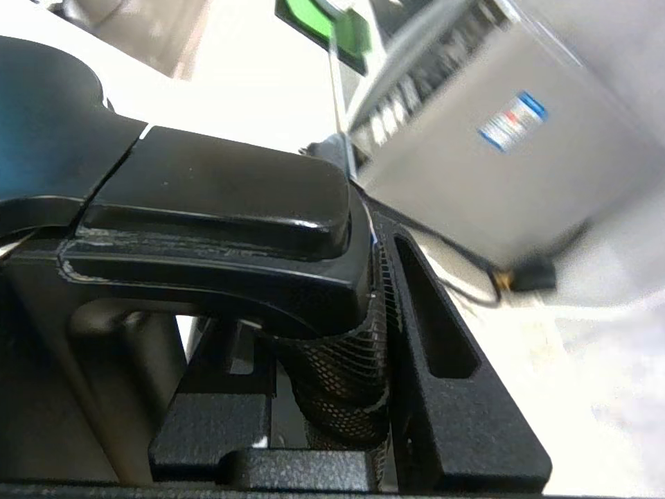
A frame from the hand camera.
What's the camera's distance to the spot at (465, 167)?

599 mm

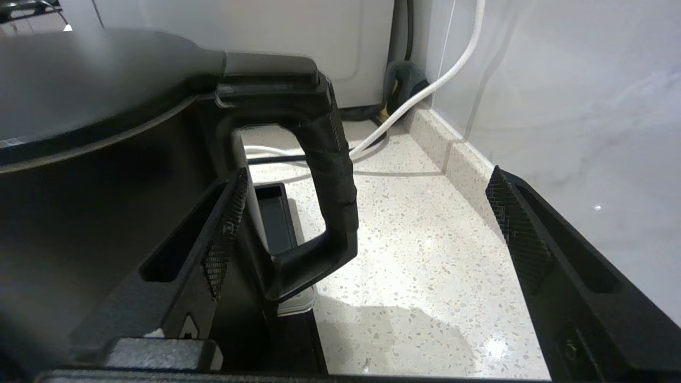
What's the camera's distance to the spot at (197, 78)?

121 mm

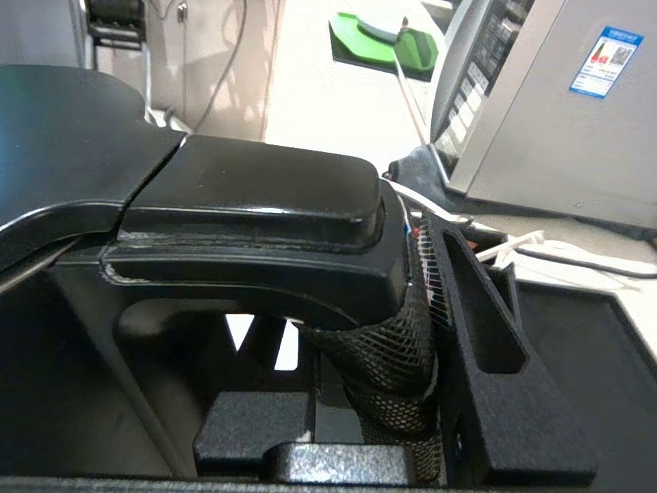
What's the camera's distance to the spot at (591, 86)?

457 mm

